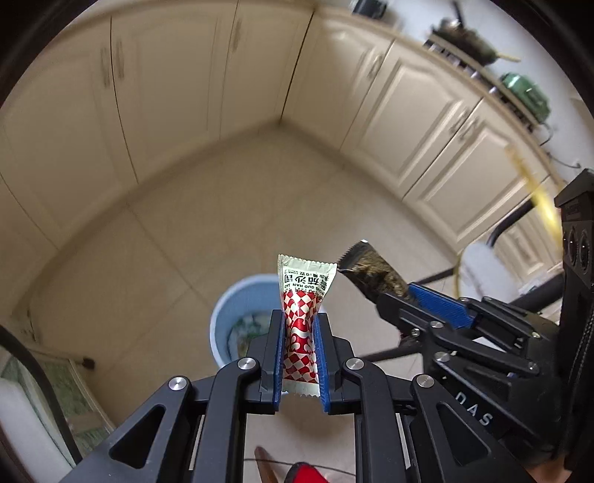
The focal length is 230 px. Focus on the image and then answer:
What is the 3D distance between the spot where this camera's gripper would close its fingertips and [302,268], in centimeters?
3.1

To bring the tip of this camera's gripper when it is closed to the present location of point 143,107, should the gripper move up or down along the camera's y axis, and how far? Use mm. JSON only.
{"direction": "up", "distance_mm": 546}

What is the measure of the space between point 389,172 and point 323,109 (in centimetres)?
48.8

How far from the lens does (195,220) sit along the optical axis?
834mm

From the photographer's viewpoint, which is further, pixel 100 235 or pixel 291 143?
pixel 291 143

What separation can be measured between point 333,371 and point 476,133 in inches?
43.90

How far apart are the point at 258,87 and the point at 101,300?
1.123m

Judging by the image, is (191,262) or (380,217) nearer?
(191,262)

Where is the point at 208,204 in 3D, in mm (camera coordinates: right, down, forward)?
(-366, -226, 880)

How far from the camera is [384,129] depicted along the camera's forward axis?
37.92 inches

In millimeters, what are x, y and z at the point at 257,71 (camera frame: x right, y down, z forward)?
(-192, -847, 791)

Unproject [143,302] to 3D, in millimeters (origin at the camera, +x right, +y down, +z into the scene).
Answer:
(-522, 138, 650)

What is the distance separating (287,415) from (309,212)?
2.587ft

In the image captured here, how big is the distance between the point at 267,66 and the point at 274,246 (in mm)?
847

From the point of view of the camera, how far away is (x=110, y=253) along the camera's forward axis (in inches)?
26.40

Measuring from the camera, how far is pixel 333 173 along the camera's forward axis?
1158 mm

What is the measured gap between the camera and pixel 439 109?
721 millimetres

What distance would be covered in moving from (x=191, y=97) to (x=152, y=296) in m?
0.742

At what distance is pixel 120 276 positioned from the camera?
65.5 centimetres

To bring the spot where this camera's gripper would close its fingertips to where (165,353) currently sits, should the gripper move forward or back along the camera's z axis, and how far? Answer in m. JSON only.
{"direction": "forward", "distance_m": 0.473}

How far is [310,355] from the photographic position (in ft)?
0.357

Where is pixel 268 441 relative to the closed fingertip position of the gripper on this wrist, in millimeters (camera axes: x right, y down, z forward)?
(-94, 512, 426)

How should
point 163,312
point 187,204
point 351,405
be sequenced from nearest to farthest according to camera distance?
point 351,405, point 163,312, point 187,204

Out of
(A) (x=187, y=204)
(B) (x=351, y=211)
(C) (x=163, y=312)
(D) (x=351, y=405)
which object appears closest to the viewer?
(D) (x=351, y=405)

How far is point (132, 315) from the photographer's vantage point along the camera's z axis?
0.618m

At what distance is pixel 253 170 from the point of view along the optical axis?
1.027m
